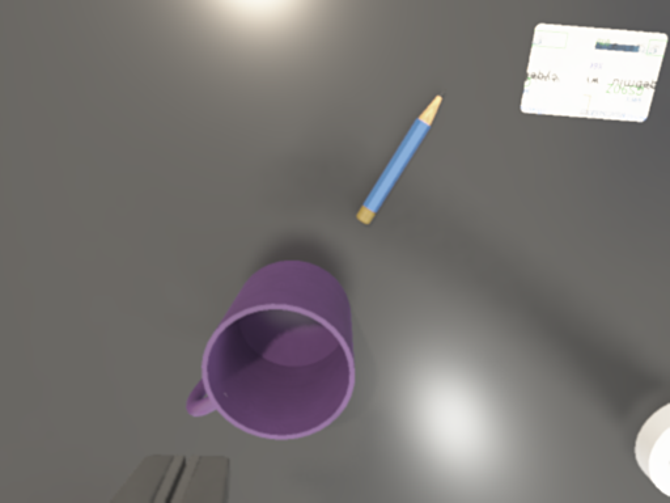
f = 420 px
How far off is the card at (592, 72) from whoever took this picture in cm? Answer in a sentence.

It's roughly 27.8 cm from the lens.

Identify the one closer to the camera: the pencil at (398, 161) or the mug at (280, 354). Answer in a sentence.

The pencil is closest.

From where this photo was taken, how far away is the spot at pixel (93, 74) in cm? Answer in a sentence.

The depth is 28.3 cm.

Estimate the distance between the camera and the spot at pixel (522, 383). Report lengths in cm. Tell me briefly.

34.4 cm.

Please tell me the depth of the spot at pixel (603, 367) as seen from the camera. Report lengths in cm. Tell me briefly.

Looks like 33.9 cm.

